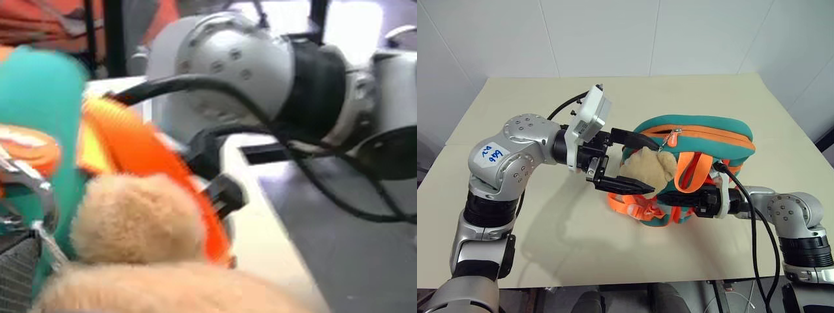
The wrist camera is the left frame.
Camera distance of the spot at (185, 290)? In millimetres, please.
About 107 millimetres from the camera.
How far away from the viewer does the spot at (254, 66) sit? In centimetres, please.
It's 32.7 centimetres away.
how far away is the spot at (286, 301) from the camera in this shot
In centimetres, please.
Maybe 11.3 centimetres.
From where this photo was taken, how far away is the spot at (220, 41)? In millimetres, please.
Looks like 330 millimetres.
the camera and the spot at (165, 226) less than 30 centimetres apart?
Yes.
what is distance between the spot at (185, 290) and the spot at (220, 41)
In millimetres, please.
I'd say 240 millimetres.
